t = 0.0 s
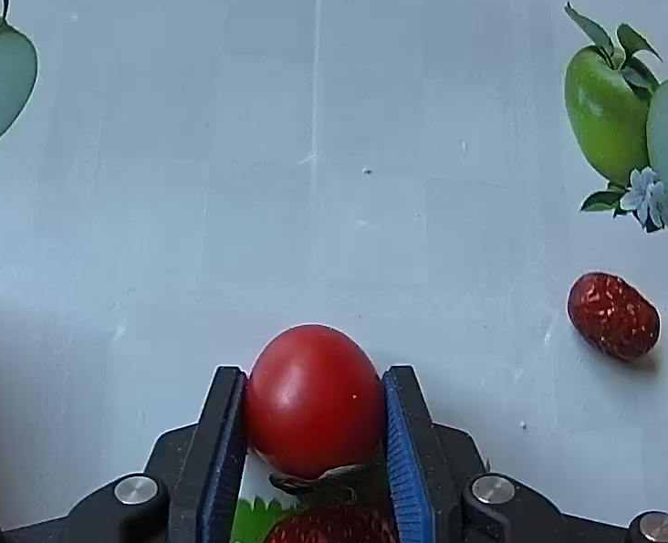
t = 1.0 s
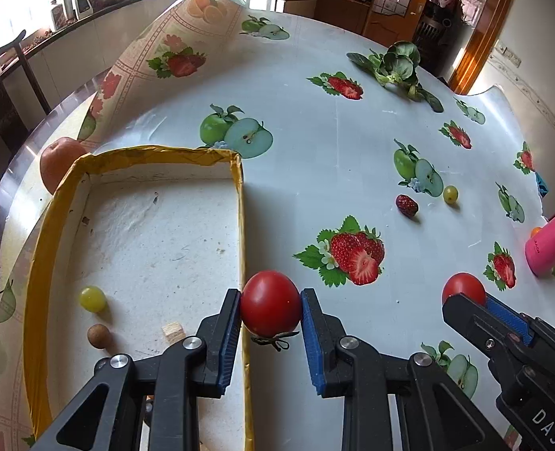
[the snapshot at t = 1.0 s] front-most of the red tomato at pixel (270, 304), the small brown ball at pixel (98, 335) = red tomato
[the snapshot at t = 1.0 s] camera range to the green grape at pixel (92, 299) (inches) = 6.1
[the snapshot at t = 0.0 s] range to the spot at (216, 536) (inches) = 3.0
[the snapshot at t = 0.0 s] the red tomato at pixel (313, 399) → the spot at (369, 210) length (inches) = 2.3
